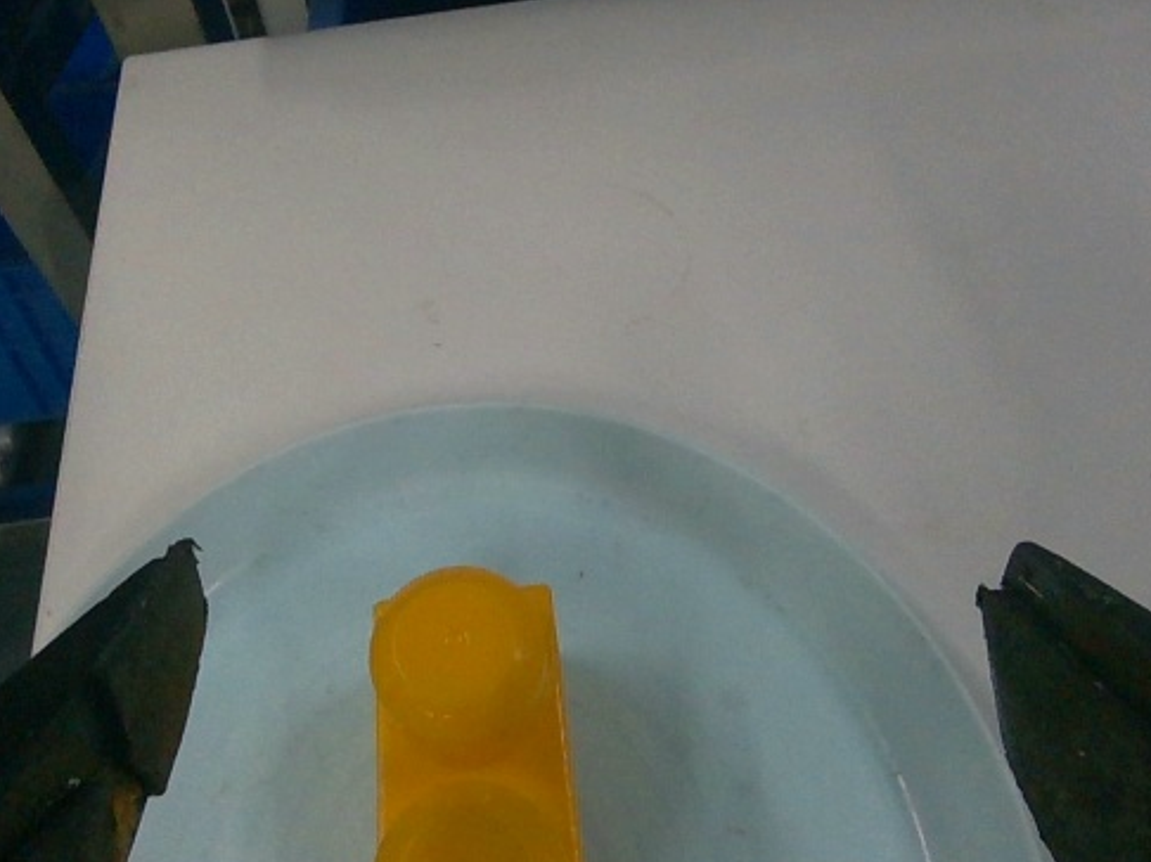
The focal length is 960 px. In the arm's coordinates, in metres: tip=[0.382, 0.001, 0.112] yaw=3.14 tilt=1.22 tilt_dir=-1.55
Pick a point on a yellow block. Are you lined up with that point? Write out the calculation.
Yellow block: at (467, 751)
Spot straight below the gripper: (601, 832)
Offset right in the picture ~ -0.018 m
Offset up in the picture ~ -0.001 m
Picture right, in the arm's axes = (cos(yaw), sin(yaw)) = (cos(3.14), sin(3.14)) = (-1.000, 0.002)
Picture up, in the arm's axes = (-sin(yaw), cos(yaw)) = (-0.002, -1.000)
Move = offset right * picture right + offset up * picture up = -0.018 * (-1.000, 0.002) + (-0.001) * (-0.002, -1.000) = (0.018, 0.001) m
Target = tip + move = (0.382, 0.001) + (0.018, 0.001) = (0.400, 0.002) m
Length of the move = sqrt(0.018**2 + 0.001**2) = 0.018 m
Lined up (within 0.02 m)? 0.018 < 0.02, so yes
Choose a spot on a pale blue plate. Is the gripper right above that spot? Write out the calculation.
Pale blue plate: at (725, 595)
Spot straight below the gripper: (601, 832)
Offset right in the picture ~ 0.030 m
Offset up in the picture ~ 0.044 m
Picture right, in the arm's axes = (cos(yaw), sin(yaw)) = (cos(3.14), sin(3.14)) = (-1.000, 0.002)
Picture up, in the arm's axes = (-sin(yaw), cos(yaw)) = (-0.002, -1.000)
Move = offset right * picture right + offset up * picture up = 0.030 * (-1.000, 0.002) + 0.044 * (-0.002, -1.000) = (-0.030, -0.044) m
Target = tip + move = (0.382, 0.001) + (-0.030, -0.044) = (0.352, -0.043) m
Length of the move = sqrt((-0.030)**2 + (-0.044)**2) = 0.053 m
Lined up (within 0.02 m)? 0.053 >= 0.02, so no
